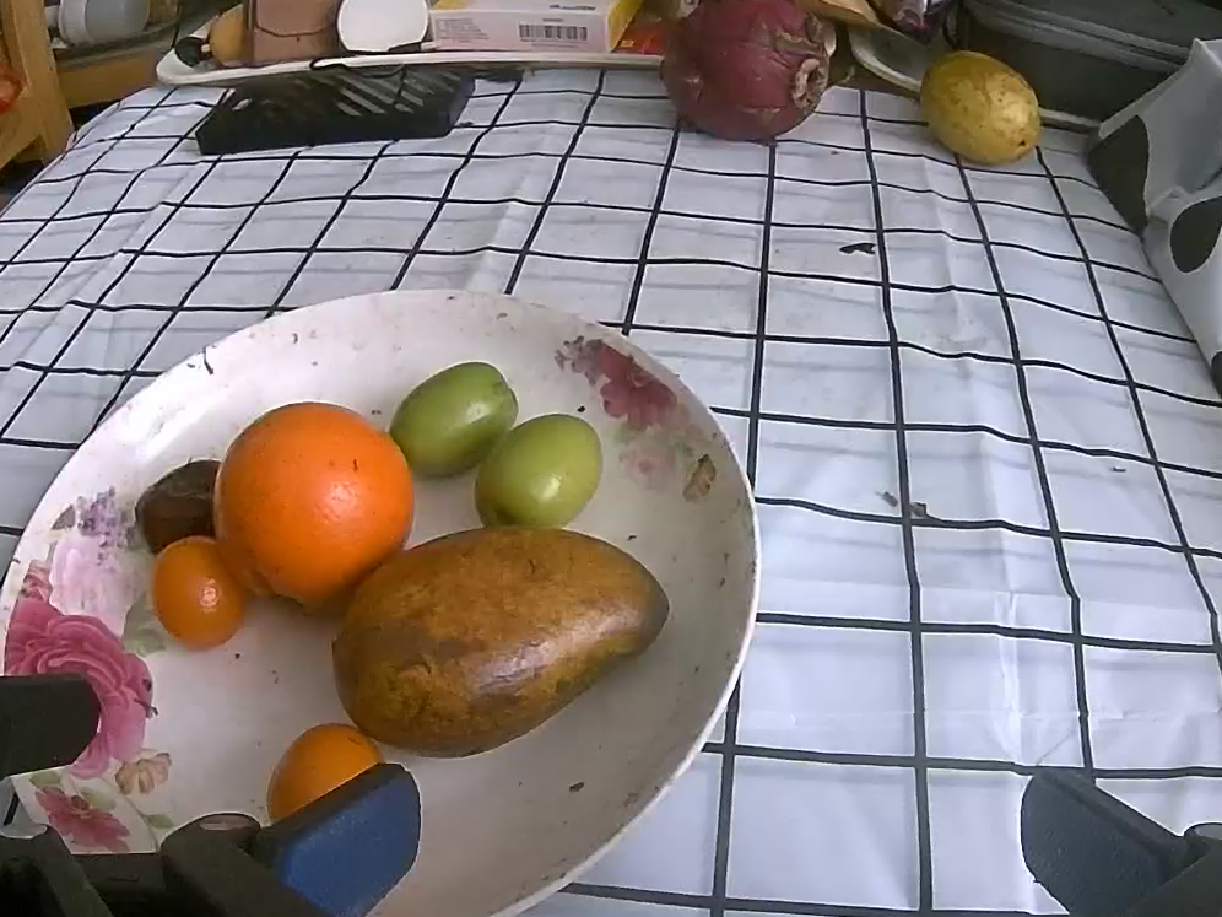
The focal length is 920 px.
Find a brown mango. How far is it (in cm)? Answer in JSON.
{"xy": [495, 635], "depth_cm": 18.7}
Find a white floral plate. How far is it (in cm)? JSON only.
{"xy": [293, 350], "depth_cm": 26.3}
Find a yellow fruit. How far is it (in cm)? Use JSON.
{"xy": [980, 107], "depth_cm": 38.7}
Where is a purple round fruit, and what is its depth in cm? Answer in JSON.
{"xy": [747, 65], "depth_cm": 36.9}
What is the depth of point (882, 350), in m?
0.314
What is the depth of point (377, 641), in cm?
18.3
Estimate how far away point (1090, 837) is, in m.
0.106
